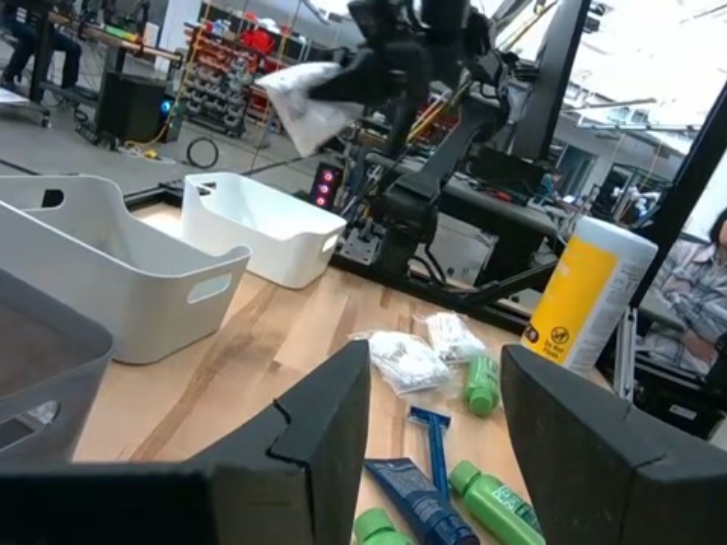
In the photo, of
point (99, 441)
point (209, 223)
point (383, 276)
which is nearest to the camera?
point (99, 441)

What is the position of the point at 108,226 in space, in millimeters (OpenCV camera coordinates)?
(-274, -49, 542)

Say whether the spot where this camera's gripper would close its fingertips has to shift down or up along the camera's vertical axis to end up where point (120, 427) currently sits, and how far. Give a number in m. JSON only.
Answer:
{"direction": "down", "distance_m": 0.085}

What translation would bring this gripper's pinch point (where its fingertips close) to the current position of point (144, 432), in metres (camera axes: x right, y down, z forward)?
(-0.166, 0.090, 0.234)

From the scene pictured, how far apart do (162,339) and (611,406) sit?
0.396 meters

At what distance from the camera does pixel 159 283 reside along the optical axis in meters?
0.380

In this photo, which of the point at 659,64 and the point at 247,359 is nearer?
the point at 247,359

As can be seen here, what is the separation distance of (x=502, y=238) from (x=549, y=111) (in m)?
0.329

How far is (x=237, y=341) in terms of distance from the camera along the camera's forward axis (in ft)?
1.604

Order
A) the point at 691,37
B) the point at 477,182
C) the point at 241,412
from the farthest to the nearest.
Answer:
1. the point at 691,37
2. the point at 477,182
3. the point at 241,412

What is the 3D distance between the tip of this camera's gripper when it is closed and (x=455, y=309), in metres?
0.689

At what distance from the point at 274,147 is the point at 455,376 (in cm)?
394.3

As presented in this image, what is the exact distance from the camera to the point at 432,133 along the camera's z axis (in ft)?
2.532

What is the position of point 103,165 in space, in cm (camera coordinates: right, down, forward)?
(-168.4, -69.3, 327.6)

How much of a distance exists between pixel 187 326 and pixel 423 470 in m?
0.234

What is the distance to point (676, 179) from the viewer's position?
0.758 m

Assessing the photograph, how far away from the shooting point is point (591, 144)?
3.874 m

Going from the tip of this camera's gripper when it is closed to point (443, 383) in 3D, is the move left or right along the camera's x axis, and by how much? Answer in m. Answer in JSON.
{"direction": "right", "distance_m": 0.072}

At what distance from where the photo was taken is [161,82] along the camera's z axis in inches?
142.99

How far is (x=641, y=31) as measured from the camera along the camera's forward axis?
373.3 centimetres

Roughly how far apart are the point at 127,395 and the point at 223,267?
132 mm

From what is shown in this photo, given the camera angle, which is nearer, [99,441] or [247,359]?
[99,441]

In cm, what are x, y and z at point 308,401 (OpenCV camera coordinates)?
(-0.8, 2.0, 7.6)

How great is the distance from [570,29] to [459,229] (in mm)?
511

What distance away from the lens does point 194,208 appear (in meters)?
0.639

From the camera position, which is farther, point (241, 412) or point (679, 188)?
point (679, 188)

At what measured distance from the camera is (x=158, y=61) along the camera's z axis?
377.8 cm
